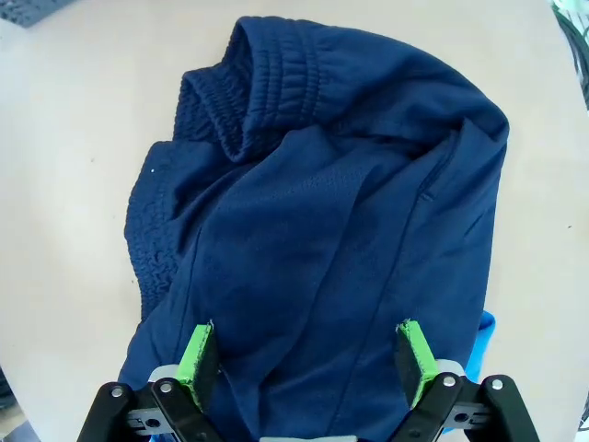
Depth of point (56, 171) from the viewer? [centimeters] 20.0
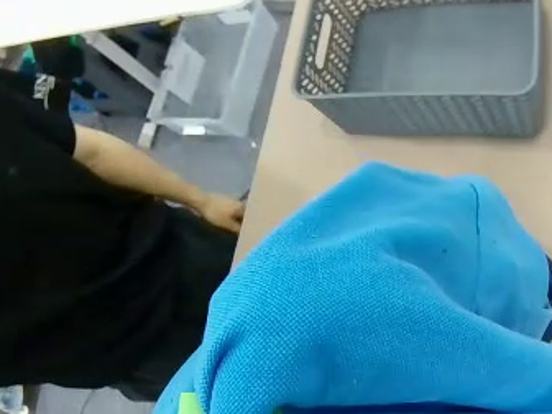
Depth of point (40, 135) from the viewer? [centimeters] 73.8
